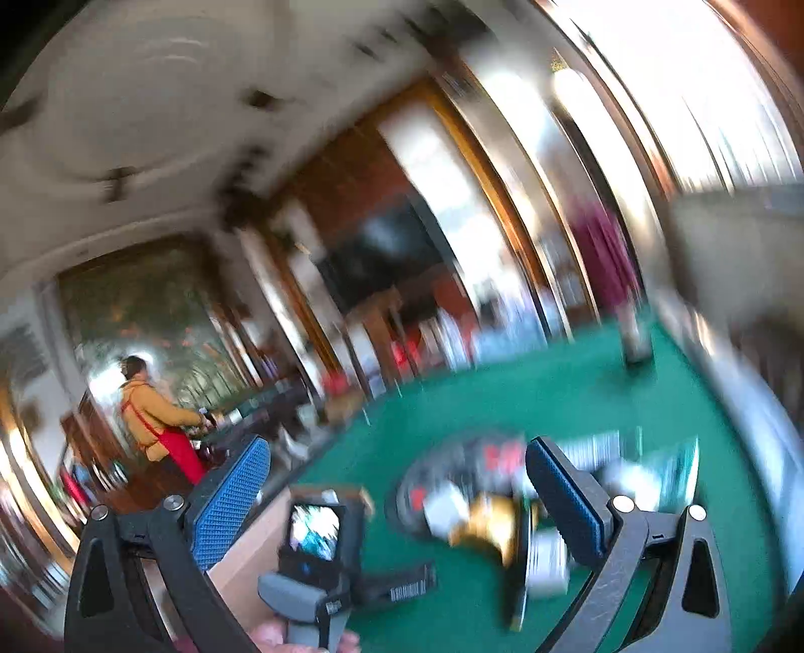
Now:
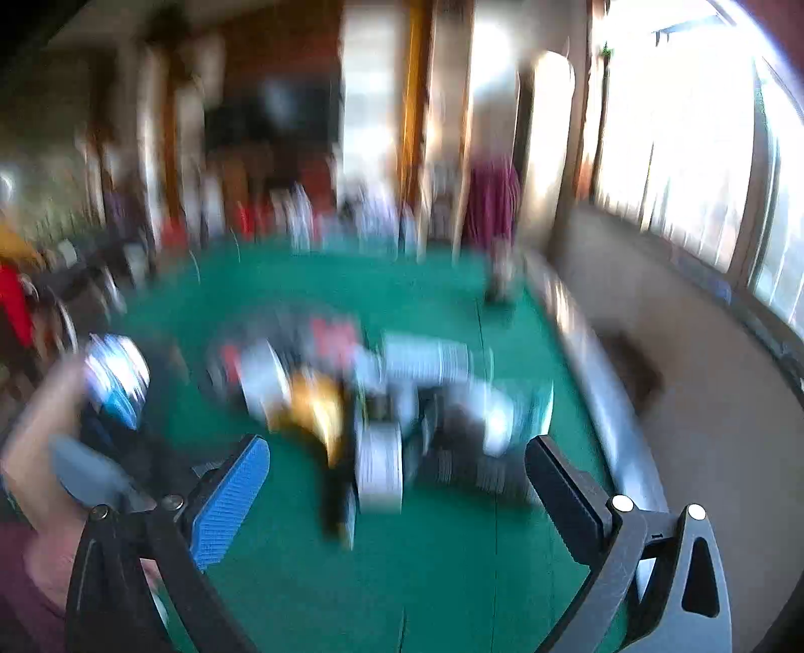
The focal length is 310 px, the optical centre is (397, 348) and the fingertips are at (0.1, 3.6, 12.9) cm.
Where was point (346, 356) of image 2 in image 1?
[512, 471]
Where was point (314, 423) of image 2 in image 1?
[488, 531]
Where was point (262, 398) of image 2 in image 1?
[445, 522]
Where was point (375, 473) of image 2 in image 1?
[540, 564]
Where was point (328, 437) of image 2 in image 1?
[501, 542]
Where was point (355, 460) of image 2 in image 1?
[525, 557]
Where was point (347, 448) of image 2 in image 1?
[517, 548]
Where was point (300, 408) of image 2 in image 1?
[476, 521]
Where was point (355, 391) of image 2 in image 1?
[522, 496]
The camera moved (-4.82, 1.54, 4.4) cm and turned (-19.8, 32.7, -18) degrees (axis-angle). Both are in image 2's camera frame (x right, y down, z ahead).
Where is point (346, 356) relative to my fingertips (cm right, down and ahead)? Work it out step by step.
Match in image 1: (512, 471)
Lens distortion: too large to triangulate
Estimated depth ≈ 32.1 cm
Right of the camera = (x − centre x) × depth ÷ focal length = (346 − 397) × 32.1 ÷ 310 = -5.3 cm
Down from the camera = (y − centre y) × depth ÷ focal length = (356 − 348) × 32.1 ÷ 310 = 0.8 cm
From the fingertips = (right, down, depth) − fingertips = (-5.3, 0.8, 32.1) − (0.1, 3.6, 12.9) = (-5.4, -2.8, 19.2) cm
Would the fingertips close on that exact spot? no
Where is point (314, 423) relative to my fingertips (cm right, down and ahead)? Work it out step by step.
Match in image 1: (488, 531)
Lens distortion: too large to triangulate
Estimated depth ≈ 27.0 cm
Right of the camera ≈ -7.5 cm
Down from the camera ≈ 6.8 cm
From the fingertips = (right, down, depth) − fingertips = (-7.5, 6.8, 27.0) − (0.1, 3.6, 12.9) = (-7.6, 3.2, 14.1) cm
Would the fingertips close on that exact spot? no
